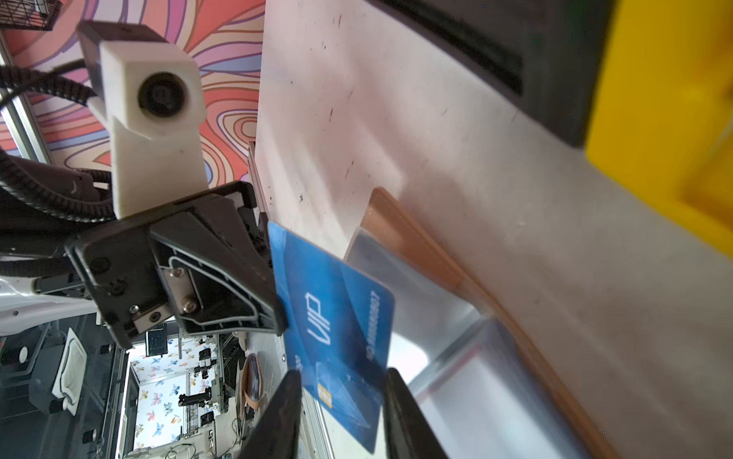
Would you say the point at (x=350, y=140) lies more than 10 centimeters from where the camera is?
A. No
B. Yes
B.
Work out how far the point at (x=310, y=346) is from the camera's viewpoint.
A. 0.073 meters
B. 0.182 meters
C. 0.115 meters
C.
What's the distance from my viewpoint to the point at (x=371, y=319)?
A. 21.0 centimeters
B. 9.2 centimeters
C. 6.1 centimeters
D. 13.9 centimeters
B.
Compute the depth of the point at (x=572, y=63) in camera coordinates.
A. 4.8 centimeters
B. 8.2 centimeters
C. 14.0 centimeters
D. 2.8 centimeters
A.
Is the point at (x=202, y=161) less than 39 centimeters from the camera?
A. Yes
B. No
A.
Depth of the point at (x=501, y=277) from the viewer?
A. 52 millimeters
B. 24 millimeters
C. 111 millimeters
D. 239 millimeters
C.
